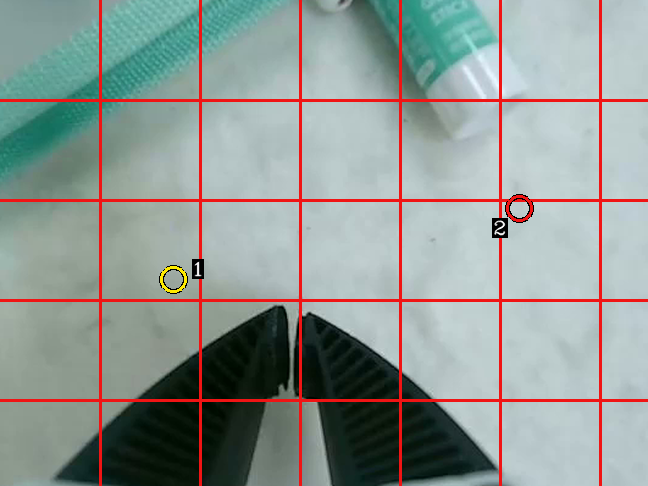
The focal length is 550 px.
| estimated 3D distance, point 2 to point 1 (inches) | 4.0 |
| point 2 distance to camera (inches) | 6.3 |
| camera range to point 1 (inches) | 6.4 |
